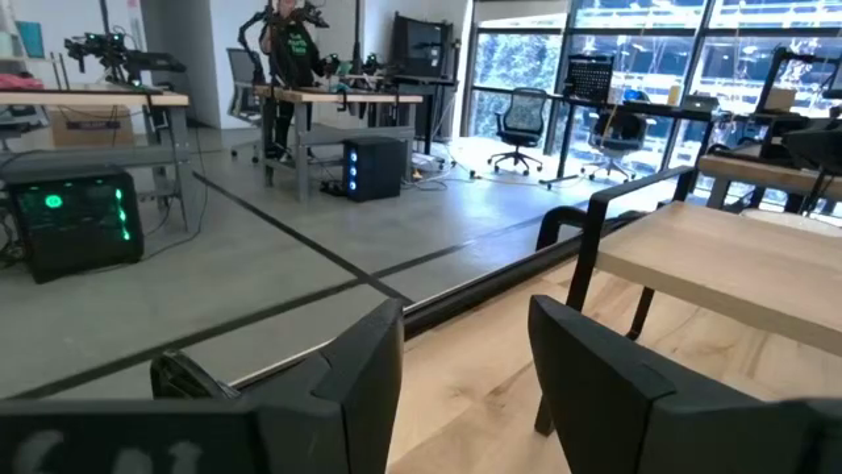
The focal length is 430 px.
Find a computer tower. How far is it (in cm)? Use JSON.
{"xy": [375, 156], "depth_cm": 336.1}
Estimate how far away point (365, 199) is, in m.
3.458
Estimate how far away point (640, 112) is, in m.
3.457
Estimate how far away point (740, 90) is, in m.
3.549
